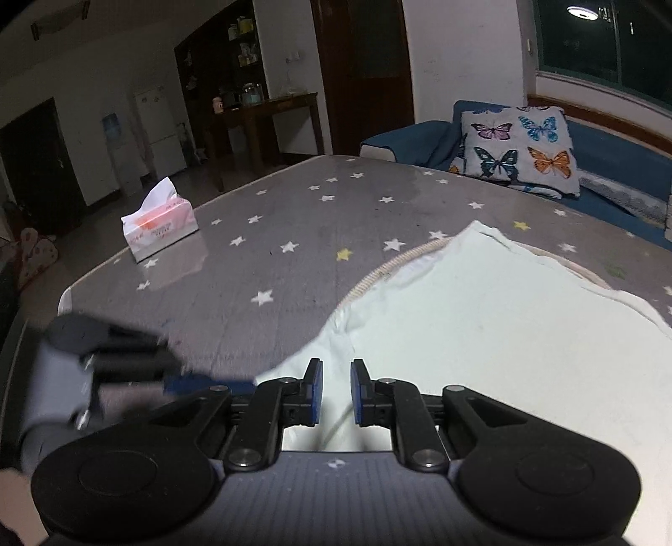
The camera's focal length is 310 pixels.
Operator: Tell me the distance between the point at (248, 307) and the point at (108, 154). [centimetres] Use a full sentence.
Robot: Taking depth into account, the point at (248, 307) and the point at (108, 154) are 500.7 centimetres apart.
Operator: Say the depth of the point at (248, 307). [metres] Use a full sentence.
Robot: Seen from the camera, the point at (248, 307) lies at a depth of 0.306 metres.
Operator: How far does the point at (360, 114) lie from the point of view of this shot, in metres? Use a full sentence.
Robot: The range from the camera to the point at (360, 114) is 2.304 metres.
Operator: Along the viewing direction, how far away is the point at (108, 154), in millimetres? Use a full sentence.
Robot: Measured from the camera, the point at (108, 154) is 3407 millimetres away.
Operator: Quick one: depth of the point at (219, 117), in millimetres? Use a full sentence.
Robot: The camera is separated from the point at (219, 117) by 2293 millimetres.
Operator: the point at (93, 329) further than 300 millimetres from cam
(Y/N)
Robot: N
